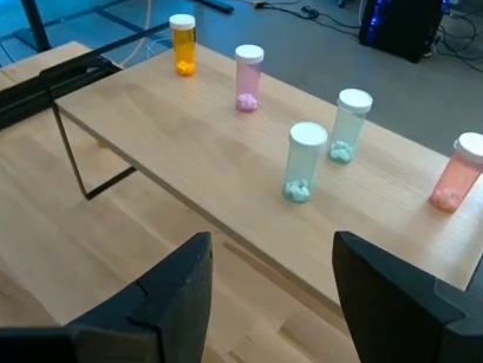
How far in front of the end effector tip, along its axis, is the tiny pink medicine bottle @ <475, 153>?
Projected onto the approach axis, the distance from the fingertips to the tiny pink medicine bottle @ <475, 153> comes to 160 millimetres.
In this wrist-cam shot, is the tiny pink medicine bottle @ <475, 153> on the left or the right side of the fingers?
From the hand's current position, the tiny pink medicine bottle @ <475, 153> is to the right.
